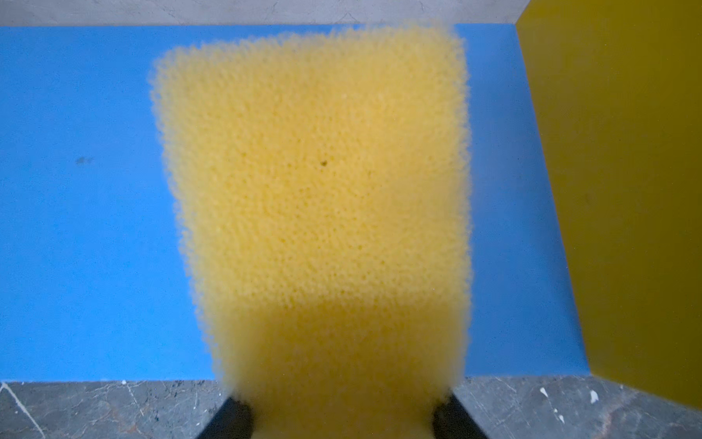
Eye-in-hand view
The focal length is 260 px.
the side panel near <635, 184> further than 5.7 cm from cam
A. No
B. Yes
B. Yes
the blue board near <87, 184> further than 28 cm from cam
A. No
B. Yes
A. No
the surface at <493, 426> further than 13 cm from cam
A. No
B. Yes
B. Yes
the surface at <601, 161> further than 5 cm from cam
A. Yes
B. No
A. Yes
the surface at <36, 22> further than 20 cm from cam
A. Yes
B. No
A. Yes
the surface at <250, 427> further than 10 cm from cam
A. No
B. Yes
A. No
